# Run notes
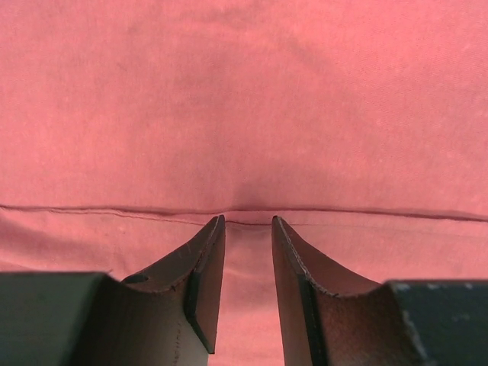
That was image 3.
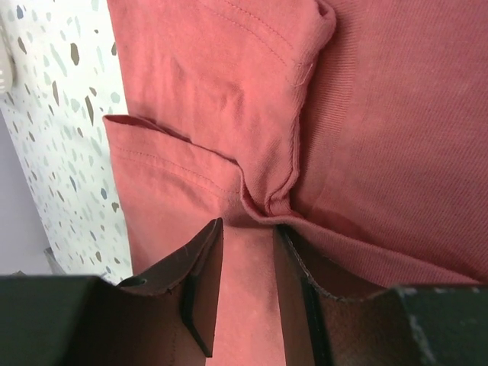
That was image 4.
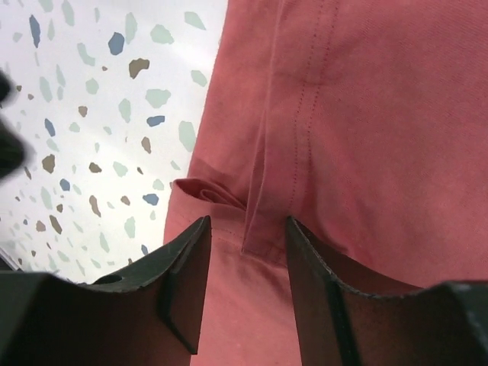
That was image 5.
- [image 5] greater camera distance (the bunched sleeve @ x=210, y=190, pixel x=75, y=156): pixel x=75, y=156
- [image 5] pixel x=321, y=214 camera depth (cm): 14
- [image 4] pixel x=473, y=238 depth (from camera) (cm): 8
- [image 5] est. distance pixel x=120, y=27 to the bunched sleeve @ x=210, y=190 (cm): 12
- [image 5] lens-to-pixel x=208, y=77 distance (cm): 16
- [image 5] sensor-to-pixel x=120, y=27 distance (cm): 18
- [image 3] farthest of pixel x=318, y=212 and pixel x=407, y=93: pixel x=318, y=212
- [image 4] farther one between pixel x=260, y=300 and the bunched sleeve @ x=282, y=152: pixel x=260, y=300
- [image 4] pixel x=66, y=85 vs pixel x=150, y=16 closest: pixel x=150, y=16
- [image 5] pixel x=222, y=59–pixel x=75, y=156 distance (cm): 17
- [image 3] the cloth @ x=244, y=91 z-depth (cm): 15
